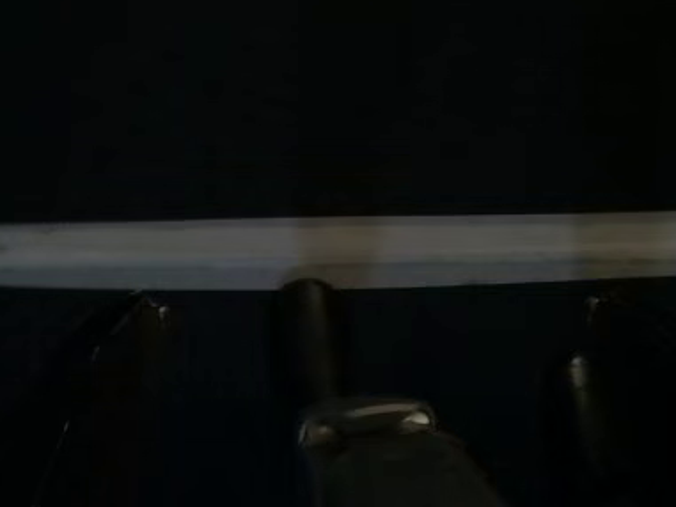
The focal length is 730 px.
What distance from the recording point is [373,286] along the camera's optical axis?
0.620 metres

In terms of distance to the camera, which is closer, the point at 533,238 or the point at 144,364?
the point at 144,364

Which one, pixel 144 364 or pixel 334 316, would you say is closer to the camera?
pixel 144 364

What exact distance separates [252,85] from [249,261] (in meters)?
0.150

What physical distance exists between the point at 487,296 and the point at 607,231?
0.413 ft

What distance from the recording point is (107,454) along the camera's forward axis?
0.080m

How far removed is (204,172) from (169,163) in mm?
32

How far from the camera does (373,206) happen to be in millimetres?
622

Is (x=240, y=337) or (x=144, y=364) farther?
(x=240, y=337)

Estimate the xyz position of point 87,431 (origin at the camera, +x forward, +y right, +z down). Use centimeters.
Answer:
(7.6, -2.6, 1.9)

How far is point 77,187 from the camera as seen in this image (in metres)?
0.603

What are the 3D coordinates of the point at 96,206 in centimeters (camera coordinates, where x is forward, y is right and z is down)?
(60.3, -20.5, -4.0)

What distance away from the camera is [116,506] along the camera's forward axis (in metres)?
0.080

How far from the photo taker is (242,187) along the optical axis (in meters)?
0.609

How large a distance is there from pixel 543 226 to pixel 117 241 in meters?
0.368

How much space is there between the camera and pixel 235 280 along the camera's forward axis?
0.609 metres

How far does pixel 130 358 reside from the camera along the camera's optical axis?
9.1 centimetres

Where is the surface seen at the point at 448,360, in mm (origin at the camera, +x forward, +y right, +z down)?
(620, 92, 90)

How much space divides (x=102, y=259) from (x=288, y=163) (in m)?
0.177

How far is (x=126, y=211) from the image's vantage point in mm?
604

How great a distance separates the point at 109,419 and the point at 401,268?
0.548m
